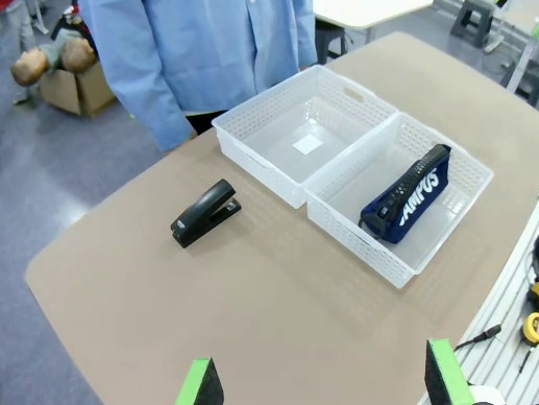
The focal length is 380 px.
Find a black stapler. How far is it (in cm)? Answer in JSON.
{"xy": [216, 204], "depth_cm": 56.5}
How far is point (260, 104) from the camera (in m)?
0.683
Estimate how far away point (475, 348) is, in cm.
66.1
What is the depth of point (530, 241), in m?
0.809
